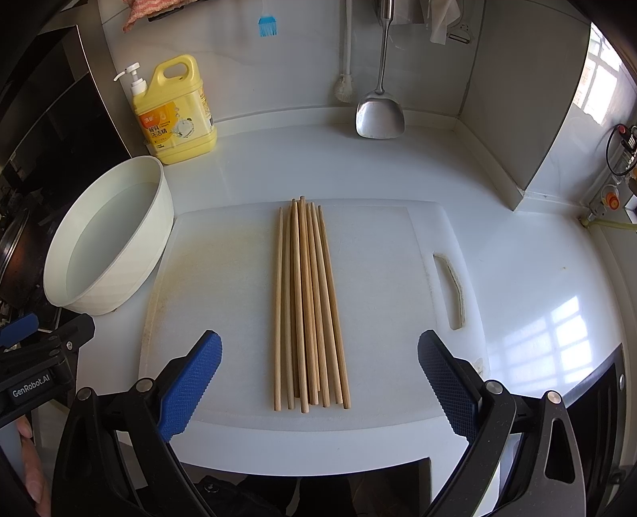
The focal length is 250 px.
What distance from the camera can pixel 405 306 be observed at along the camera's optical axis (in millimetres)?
243

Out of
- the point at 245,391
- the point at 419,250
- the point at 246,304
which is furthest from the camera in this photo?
the point at 419,250

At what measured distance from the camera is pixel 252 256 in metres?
0.281

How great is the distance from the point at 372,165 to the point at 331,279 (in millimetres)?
228

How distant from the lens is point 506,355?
20.9cm

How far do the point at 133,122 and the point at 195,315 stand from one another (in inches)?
19.05

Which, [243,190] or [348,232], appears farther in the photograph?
[243,190]

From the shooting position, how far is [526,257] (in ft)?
0.930

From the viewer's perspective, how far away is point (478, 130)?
395 millimetres

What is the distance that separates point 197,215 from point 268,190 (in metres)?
0.111

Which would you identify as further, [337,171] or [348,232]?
[337,171]

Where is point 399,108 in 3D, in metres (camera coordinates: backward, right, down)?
(-0.380, 0.149, -0.281)

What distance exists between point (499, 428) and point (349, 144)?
457 mm

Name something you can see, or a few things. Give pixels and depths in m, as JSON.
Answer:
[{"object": "yellow detergent bottle", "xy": [174, 110], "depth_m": 0.326}, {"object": "white cutting board", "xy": [379, 286], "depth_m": 0.256}, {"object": "hanging metal spatula", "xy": [379, 114], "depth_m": 0.385}]

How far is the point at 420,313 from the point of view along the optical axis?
238 mm

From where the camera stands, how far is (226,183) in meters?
0.371

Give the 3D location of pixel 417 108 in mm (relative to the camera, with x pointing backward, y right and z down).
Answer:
(-444, 218, -338)

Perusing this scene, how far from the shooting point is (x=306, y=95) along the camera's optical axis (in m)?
0.423
